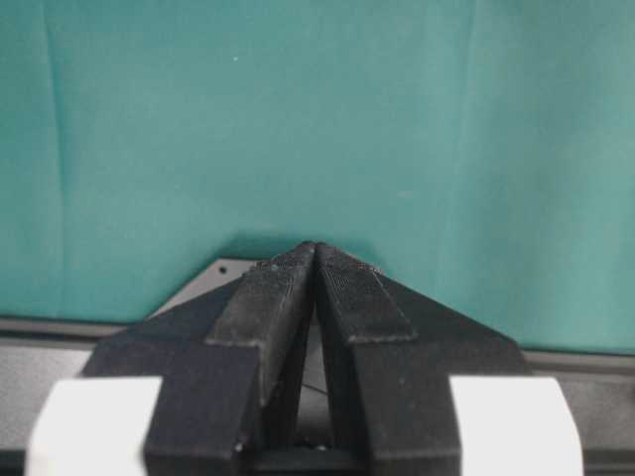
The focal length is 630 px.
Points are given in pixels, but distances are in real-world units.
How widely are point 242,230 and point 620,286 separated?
0.809 feet

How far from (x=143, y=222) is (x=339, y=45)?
16.0 cm

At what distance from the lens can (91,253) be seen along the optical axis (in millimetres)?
399

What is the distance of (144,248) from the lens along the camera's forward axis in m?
0.398

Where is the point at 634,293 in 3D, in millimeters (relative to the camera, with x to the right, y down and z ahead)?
(214, 38, 410)

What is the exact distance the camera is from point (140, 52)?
360 mm

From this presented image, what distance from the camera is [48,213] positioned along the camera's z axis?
1.281 feet

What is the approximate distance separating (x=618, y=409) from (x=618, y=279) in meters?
0.096

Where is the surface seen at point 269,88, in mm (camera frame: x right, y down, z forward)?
(-21, -85, 367)

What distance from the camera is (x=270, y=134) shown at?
1.232 ft

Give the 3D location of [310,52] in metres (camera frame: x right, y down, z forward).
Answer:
(0.002, -0.104, 0.360)

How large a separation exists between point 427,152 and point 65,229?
228 millimetres

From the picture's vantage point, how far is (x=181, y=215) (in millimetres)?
391

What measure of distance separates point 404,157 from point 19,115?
23.0 centimetres

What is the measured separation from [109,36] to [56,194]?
10.2cm

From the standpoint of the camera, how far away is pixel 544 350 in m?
0.421

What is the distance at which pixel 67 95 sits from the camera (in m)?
0.368

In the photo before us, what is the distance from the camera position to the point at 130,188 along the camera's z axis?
0.386 metres
